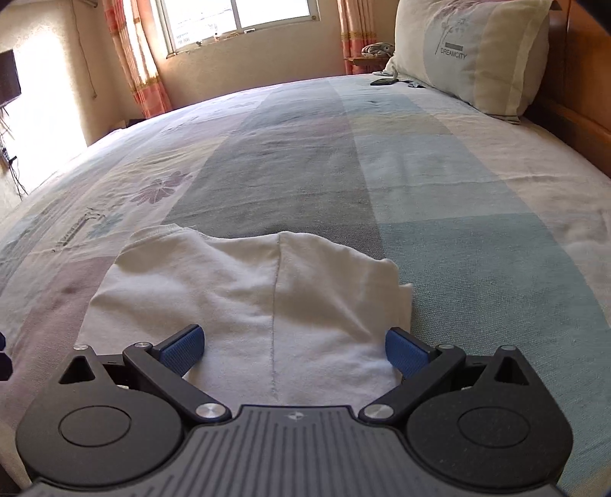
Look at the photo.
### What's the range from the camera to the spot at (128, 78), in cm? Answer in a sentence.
The estimated depth of the spot at (128, 78) from the camera is 185.7 centimetres.

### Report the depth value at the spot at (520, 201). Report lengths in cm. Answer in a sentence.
The distance from the camera to the spot at (520, 201) is 22.7 centimetres.

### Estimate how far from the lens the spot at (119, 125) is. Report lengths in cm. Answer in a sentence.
The range from the camera to the spot at (119, 125) is 204.8 centimetres.

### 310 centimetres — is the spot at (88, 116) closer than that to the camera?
yes

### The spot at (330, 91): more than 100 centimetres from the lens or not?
no

